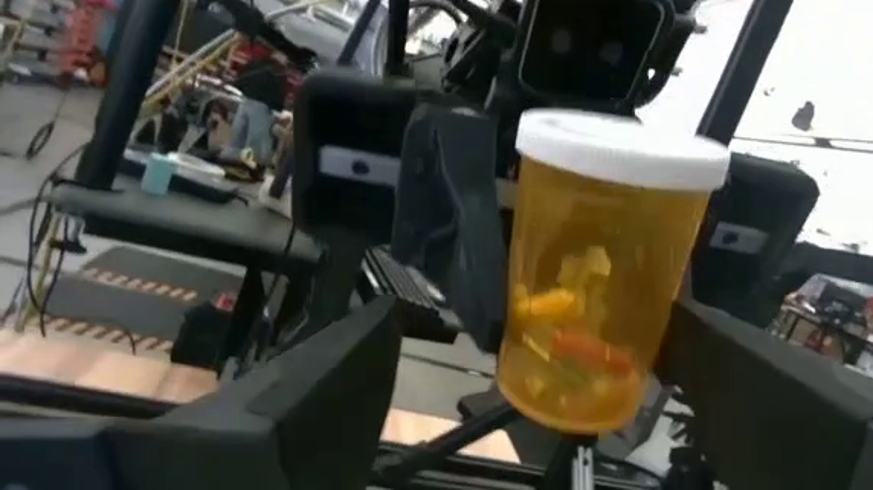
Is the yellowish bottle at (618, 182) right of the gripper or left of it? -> Easy: right.
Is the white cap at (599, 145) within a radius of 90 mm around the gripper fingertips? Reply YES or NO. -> YES
